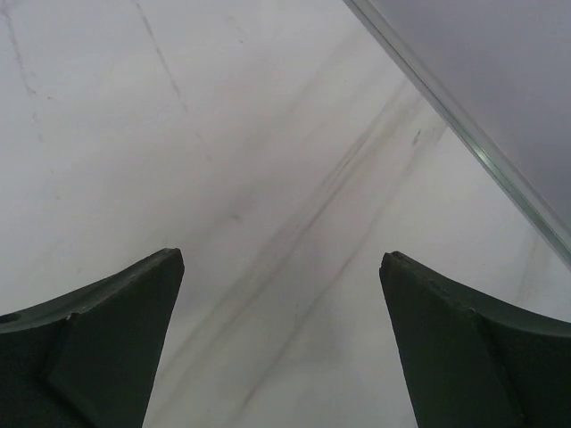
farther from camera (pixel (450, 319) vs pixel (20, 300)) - Pixel (20, 300)
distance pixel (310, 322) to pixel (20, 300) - 15.0 cm
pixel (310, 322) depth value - 19.1 cm
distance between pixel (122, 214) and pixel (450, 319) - 17.8 cm
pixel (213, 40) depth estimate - 26.3 cm
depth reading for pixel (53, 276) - 18.3 cm
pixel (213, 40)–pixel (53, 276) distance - 19.5 cm
